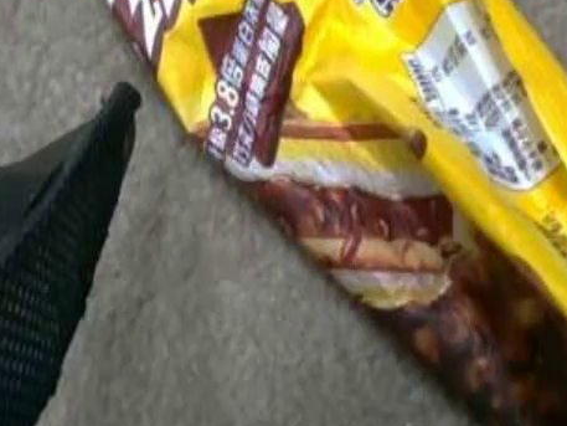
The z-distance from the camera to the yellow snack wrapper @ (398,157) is 12.4 centimetres.
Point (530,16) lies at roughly 14.1 centimetres from the camera.
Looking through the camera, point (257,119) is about 13.3 centimetres away.
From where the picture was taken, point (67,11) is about 15.7 centimetres away.
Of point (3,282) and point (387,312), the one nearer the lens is point (3,282).
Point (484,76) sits 11.6 centimetres from the camera.
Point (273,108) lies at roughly 13.2 centimetres from the camera.
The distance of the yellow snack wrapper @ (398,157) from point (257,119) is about 3.1 centimetres.
